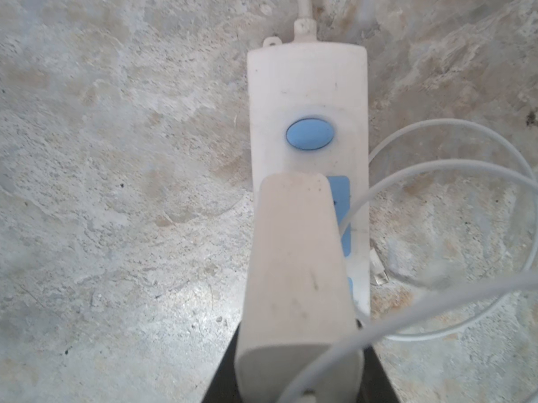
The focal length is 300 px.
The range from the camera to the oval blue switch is 125 millimetres.
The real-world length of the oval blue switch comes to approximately 20 millimetres.
